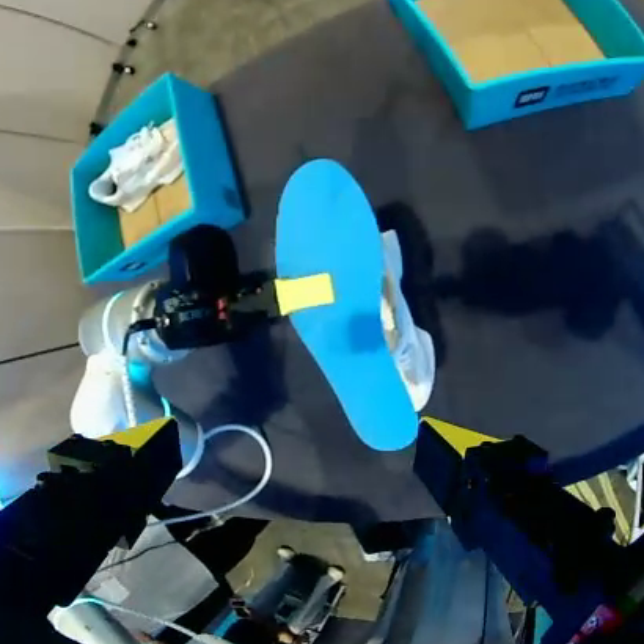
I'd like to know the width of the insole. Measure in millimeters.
The insole: about 75 millimetres.
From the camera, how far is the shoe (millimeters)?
Somewhere near 407 millimetres.
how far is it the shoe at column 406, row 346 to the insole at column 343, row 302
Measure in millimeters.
About 202 millimetres, straight-line.
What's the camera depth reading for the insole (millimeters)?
Looks like 244 millimetres.
